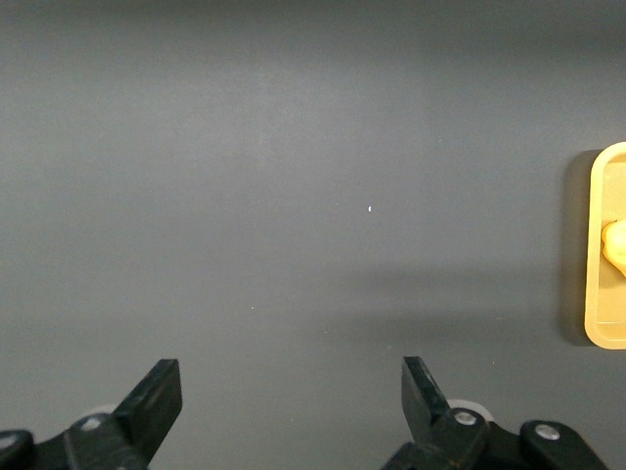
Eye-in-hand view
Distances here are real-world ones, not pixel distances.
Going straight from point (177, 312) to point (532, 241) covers 0.508m.
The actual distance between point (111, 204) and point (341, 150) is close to 0.337m.
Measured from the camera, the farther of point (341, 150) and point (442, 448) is point (341, 150).
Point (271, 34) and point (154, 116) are 0.193m apart.
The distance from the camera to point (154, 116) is 0.519m.
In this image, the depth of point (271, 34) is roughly 0.493m.
